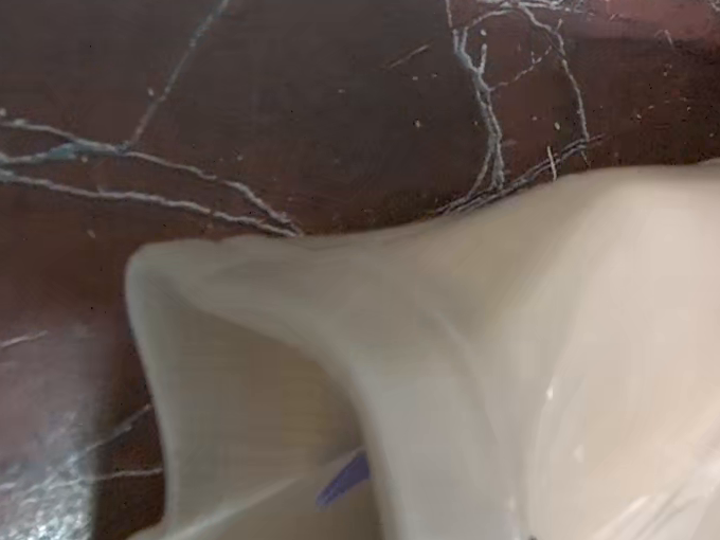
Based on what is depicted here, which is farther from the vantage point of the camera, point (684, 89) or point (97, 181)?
point (684, 89)

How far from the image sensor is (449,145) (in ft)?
0.600

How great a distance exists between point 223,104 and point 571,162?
0.098m

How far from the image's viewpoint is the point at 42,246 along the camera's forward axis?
15.6 cm

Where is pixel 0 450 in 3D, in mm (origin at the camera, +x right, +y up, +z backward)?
(-69, -32, -161)

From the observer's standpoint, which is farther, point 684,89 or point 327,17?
point 684,89

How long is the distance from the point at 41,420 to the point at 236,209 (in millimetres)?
54

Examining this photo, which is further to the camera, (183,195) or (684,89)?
(684,89)

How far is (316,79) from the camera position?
16.7 cm

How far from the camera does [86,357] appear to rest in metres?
0.163

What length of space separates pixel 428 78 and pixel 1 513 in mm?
125

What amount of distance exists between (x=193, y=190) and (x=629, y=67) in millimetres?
128

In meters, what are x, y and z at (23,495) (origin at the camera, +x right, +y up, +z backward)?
(-0.065, -0.040, -0.165)

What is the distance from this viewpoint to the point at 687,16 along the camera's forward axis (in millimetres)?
204

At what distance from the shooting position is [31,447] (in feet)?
0.535

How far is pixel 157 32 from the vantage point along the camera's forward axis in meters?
0.154

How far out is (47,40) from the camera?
14.8 centimetres

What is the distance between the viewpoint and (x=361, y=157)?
0.574 ft

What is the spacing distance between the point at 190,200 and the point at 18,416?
0.051 m

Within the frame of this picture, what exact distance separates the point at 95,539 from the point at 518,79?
14.1 centimetres

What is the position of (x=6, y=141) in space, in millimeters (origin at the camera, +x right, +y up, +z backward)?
(-67, 25, -149)
